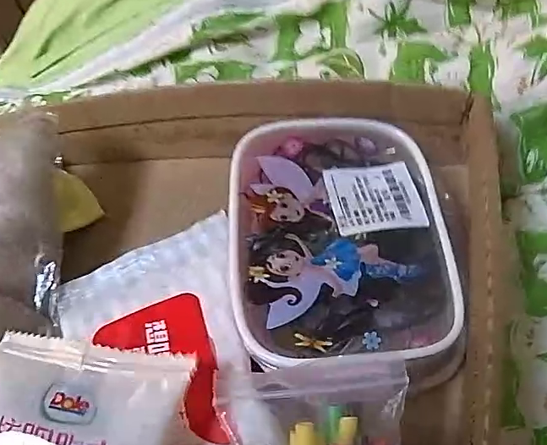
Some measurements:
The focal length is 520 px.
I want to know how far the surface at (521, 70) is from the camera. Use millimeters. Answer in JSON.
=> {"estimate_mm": 178}
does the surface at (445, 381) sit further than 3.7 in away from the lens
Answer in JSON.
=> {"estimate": true}
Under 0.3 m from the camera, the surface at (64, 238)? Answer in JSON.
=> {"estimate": true}
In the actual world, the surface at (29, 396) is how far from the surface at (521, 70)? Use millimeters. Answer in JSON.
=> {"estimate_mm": 200}
